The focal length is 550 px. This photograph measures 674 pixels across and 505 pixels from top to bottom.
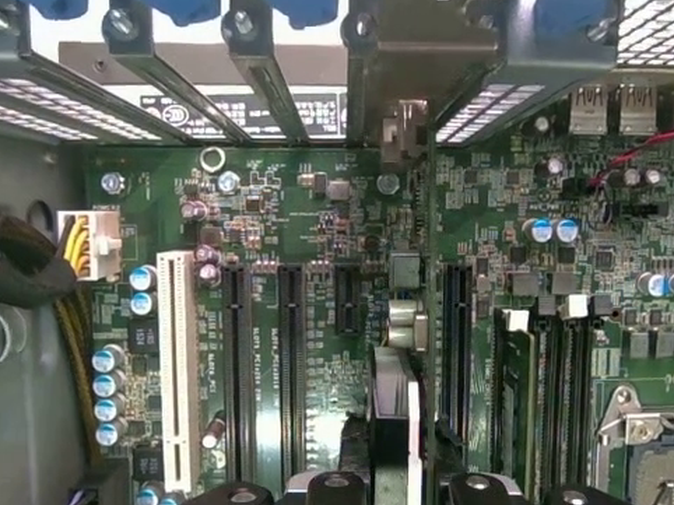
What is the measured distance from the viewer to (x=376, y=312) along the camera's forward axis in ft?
0.677

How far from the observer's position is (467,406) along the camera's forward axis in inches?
8.02

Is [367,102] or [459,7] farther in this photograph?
[367,102]

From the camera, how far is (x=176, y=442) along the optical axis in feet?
0.650

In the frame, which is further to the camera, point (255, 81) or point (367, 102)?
point (367, 102)

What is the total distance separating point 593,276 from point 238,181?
0.455ft

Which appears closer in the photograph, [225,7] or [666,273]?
[225,7]

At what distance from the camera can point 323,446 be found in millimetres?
209

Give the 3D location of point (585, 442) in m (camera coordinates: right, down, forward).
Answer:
(0.097, 0.074, 0.207)

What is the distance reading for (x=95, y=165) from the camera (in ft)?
0.673

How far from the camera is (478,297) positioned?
0.674 ft

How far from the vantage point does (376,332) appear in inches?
8.14

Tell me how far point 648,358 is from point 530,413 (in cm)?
5.7

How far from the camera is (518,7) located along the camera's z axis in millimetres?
92

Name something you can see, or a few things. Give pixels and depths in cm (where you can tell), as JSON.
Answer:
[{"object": "gpu", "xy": [396, 416]}, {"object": "green motherboard", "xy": [276, 206], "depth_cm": 20.6}]

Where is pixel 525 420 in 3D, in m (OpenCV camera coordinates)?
(0.068, 0.061, 0.193)

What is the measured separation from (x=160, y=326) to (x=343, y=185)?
83mm

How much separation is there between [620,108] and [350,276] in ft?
0.368
